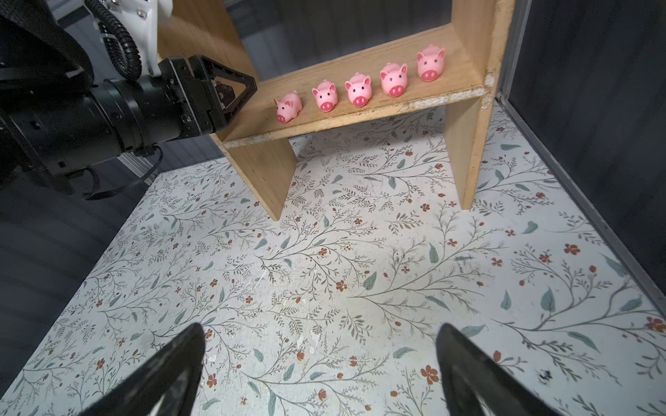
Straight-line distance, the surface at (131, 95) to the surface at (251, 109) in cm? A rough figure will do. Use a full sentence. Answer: Going straight from the surface at (131, 95) to the surface at (251, 109) covers 25 cm.
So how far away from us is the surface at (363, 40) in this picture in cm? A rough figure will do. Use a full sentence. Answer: The distance from the camera to the surface at (363, 40) is 56 cm.
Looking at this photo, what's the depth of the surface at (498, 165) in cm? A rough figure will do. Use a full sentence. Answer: Seen from the camera, the surface at (498, 165) lies at a depth of 44 cm.
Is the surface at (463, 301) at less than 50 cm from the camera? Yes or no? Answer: yes
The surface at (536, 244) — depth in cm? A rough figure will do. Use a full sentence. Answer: Judging by eye, the surface at (536, 244) is 34 cm from the camera.
